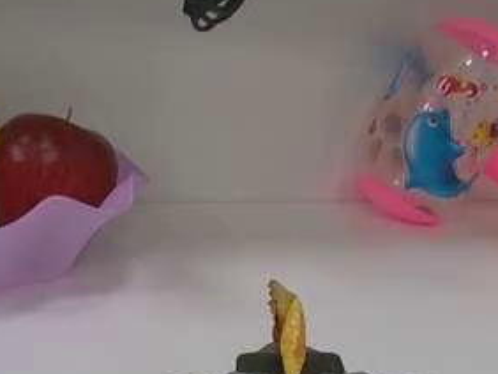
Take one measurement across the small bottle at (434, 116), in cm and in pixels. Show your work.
Real span ≈ 10.1 cm
Edges: (388, 88), (490, 151)
Span in pixels = √((490 - 388)² + (151 - 88)²) = 120 px
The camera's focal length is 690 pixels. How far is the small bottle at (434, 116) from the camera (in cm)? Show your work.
Distance from the camera = focal length · real span / span in pixels = 690 · 10.1 / 120 = 58.1 cm
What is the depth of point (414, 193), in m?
0.576
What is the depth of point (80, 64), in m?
0.523
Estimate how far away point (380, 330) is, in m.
0.380
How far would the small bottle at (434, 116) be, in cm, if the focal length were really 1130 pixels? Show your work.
Distance from the camera = focal length · real span / span in pixels = 1130 · 10.1 / 120 = 95.1 cm
